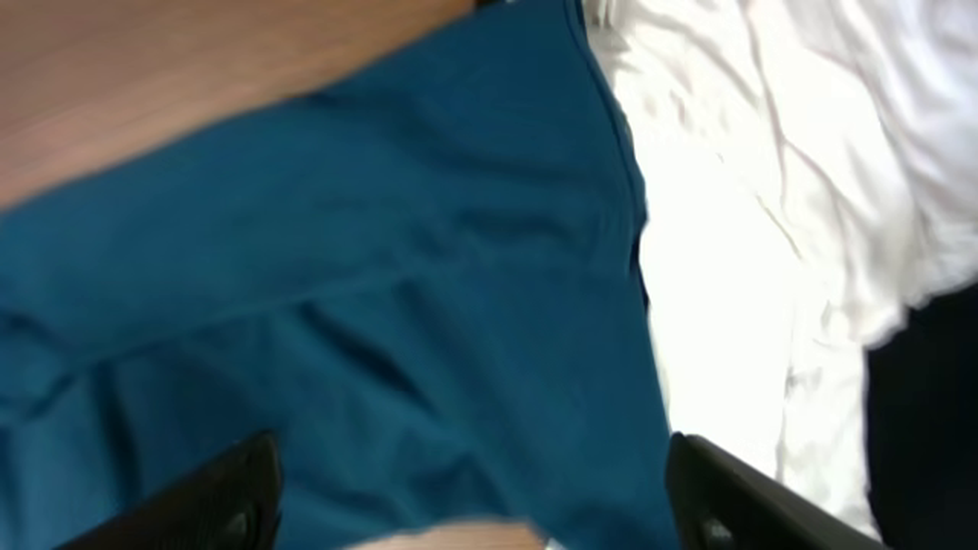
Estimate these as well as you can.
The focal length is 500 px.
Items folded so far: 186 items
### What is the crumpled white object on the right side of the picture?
It is a piece of white fabric.

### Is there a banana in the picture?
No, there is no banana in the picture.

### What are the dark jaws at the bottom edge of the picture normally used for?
They are used for gripping and picking up objects.

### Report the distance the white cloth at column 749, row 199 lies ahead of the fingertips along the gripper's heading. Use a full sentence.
Counting only the direction the gripper points, the white cloth at column 749, row 199 is ahead of the jaw tips by 182 millimeters.

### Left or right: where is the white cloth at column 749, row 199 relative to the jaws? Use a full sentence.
In the photo, the white cloth at column 749, row 199 is found to the right of the gripper.

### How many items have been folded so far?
186 items

